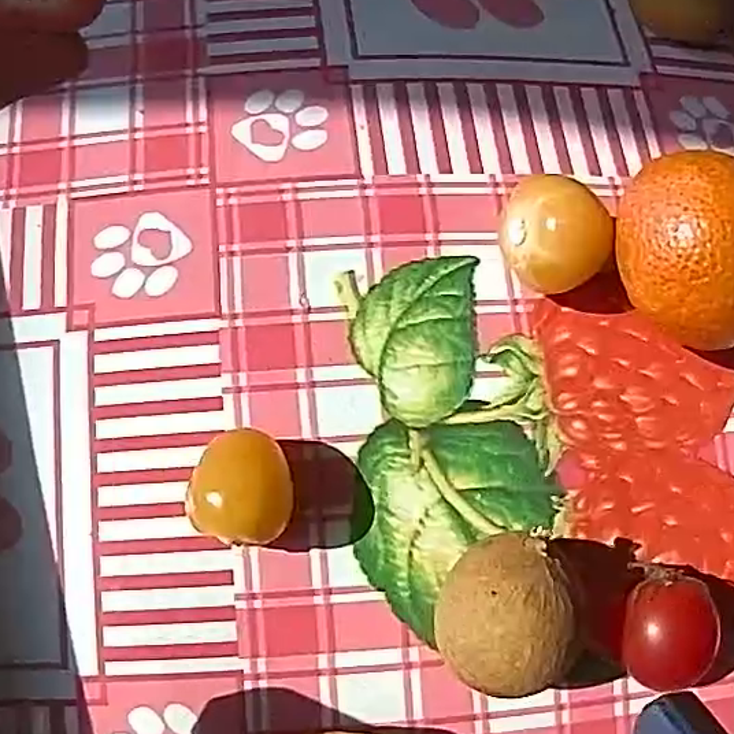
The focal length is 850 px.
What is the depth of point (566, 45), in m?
0.17
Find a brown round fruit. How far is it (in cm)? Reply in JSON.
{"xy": [505, 619], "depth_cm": 12.2}
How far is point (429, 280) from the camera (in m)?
0.16
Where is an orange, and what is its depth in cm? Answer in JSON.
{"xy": [703, 243], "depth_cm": 12.6}
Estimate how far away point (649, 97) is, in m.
0.17
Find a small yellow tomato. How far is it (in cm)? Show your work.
Position in the image: (238, 484)
Edges: (239, 427), (239, 544)
Apparent size = 544 - 427 = 117 px
Real size: about 1.9 cm
Depth = focal length * real size / apparent size = 850 * 1.9 / 117 = 13.8 cm
